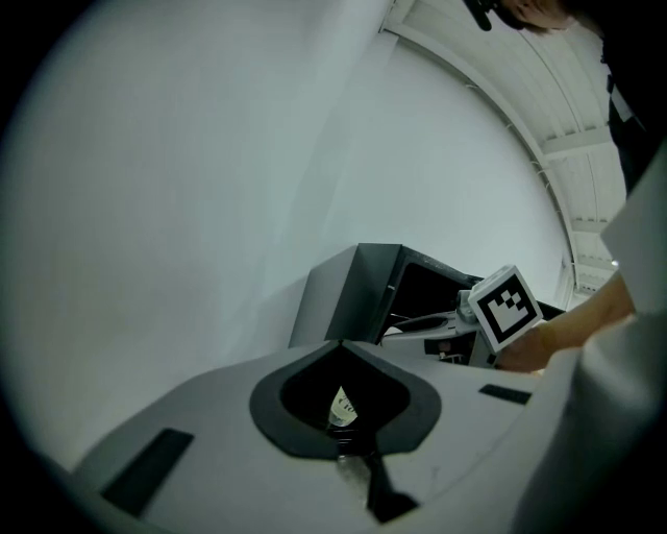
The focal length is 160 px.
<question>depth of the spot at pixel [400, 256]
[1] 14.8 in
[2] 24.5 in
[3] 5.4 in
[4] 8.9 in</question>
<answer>[1] 14.8 in</answer>
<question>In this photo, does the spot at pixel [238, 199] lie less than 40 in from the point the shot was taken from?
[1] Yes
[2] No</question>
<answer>[1] Yes</answer>
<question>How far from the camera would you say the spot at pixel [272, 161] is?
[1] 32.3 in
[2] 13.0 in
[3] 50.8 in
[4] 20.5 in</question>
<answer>[4] 20.5 in</answer>
